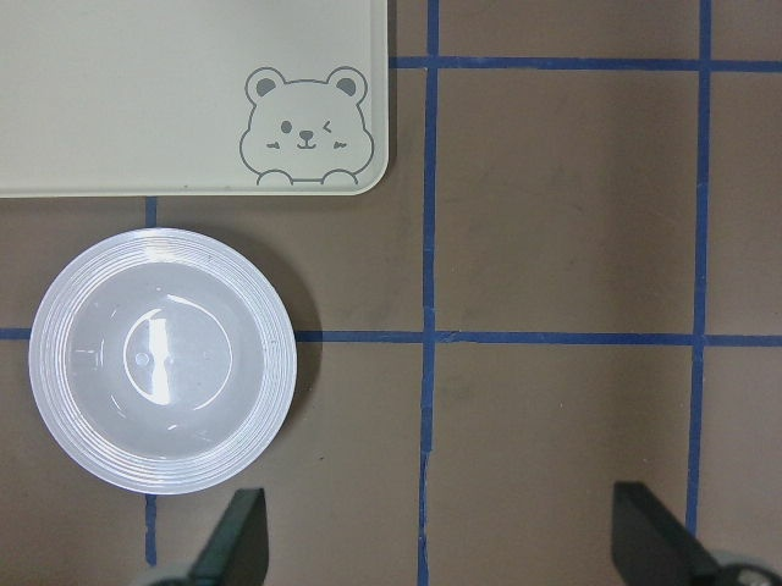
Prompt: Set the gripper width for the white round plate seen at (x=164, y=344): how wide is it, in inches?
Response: It's about 8.7 inches across.

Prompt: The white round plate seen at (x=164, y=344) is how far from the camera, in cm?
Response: Approximately 50.0 centimetres.

